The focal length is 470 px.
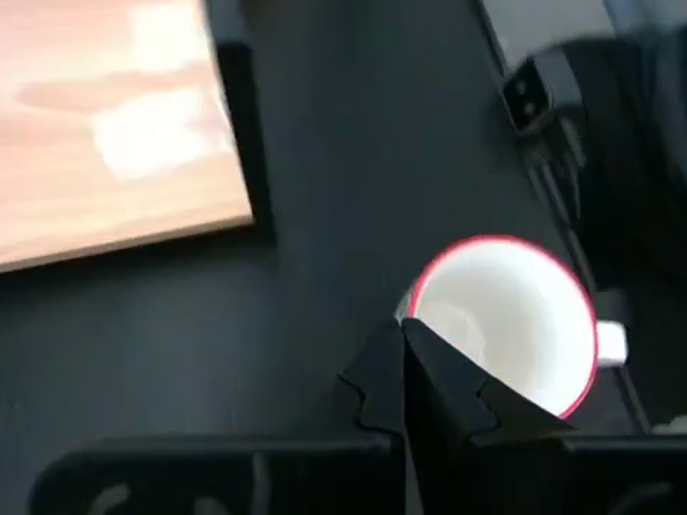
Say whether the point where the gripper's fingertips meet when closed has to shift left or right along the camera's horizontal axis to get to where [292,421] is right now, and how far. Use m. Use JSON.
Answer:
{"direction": "left", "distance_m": 0.044}

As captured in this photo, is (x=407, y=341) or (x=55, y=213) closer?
(x=407, y=341)

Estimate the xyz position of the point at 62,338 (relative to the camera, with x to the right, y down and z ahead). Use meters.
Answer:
(-0.166, 0.048, 0.277)

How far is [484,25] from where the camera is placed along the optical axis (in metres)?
0.39

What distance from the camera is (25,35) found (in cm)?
27.6

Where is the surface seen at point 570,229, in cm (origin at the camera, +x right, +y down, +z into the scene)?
(16.7, -2.0, 33.5)

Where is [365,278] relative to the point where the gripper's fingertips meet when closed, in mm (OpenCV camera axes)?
(1, -6, 201)

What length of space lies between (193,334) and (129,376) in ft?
0.14

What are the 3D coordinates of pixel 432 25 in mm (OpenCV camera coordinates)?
(74, -191, 378)

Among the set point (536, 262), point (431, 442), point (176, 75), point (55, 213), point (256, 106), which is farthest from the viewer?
point (256, 106)

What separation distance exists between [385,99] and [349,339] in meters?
0.18

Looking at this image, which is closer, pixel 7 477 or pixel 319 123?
pixel 7 477

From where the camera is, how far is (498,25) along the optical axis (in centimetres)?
39.0

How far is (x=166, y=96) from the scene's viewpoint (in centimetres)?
27.5

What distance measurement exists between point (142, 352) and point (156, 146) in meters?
0.12

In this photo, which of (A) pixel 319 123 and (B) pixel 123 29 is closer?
(B) pixel 123 29

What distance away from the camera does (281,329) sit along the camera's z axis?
0.29 m

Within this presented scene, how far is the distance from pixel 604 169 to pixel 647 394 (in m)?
0.18

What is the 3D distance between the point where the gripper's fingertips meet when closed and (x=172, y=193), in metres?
0.19

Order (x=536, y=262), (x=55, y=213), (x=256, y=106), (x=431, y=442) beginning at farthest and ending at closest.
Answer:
1. (x=256, y=106)
2. (x=55, y=213)
3. (x=536, y=262)
4. (x=431, y=442)

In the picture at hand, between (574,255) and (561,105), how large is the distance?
0.11 meters

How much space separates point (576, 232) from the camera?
33.5cm

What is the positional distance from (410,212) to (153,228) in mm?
168

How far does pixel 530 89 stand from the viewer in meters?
0.33

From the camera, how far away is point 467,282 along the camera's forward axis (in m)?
0.22

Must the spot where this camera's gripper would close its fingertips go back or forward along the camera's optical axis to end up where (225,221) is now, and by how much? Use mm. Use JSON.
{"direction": "forward", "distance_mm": 151}

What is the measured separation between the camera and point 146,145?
265mm
